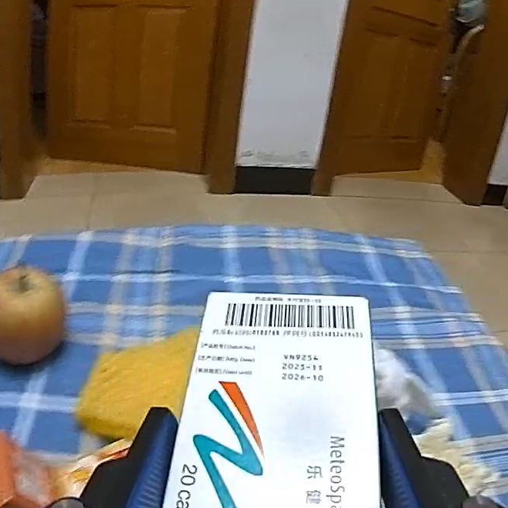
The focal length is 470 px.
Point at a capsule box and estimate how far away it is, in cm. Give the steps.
Location: (286, 443)
Edge pixels: (174, 449), (379, 455)
Size in the image = sqrt((379 - 174)**2 + (455 - 449)**2) = 205 px
Actual size ~ 4.6 cm
Depth = focal length * actual size / size in the image = 470 * 4.6 / 205 = 10.5 cm
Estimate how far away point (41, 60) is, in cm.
189.8
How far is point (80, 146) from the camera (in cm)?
200.4
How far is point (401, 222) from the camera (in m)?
1.99
